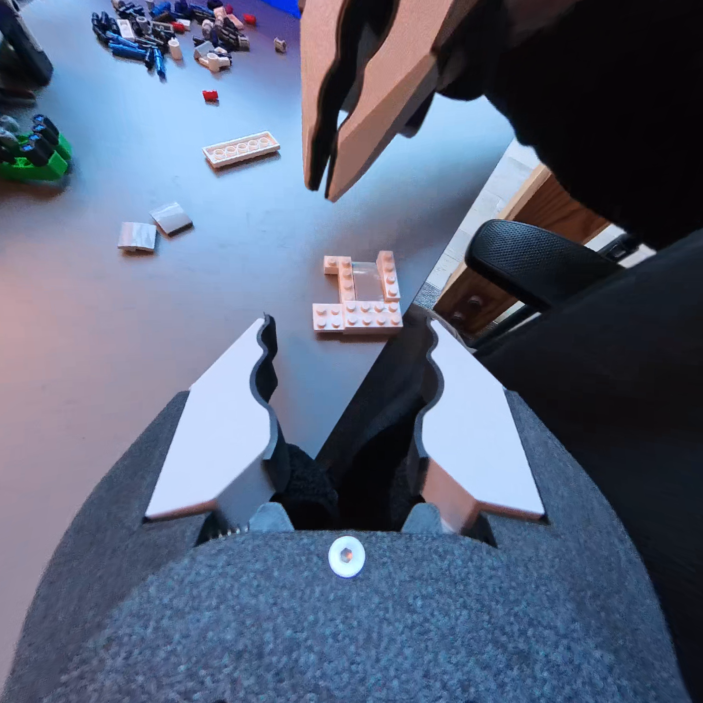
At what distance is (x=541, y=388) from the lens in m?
0.163

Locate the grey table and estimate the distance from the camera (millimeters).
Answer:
[114,342], 141 millimeters

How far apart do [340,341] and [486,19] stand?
144 millimetres

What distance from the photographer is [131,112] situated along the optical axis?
198mm

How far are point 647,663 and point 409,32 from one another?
0.579 feet

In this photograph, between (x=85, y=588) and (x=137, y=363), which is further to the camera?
(x=137, y=363)

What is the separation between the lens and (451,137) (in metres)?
0.248

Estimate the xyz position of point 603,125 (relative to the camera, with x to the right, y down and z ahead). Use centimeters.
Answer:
(16.7, -15.0, 19.6)

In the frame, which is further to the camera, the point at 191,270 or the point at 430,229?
the point at 430,229

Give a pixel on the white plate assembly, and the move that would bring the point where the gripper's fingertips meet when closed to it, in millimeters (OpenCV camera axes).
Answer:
(357, 300), offset (4, -14, 11)

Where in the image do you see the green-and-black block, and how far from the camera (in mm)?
(36, 152), 150 mm

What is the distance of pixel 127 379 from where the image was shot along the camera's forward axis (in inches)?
5.35

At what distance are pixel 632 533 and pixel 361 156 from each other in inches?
7.46

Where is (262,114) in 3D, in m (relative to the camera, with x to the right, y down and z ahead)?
(-0.066, -0.176, 0.219)

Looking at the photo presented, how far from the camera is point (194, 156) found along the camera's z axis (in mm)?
193

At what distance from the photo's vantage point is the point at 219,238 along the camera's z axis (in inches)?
6.80

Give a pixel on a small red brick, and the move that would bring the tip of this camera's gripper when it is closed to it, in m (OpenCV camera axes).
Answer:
(209,95), offset (-0.102, -0.169, 0.058)

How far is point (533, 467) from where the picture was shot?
0.069 meters

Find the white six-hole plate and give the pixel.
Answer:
(241, 149)

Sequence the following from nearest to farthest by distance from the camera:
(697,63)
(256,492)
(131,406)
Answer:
(256,492)
(131,406)
(697,63)

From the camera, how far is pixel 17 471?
116mm

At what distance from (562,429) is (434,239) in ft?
0.447
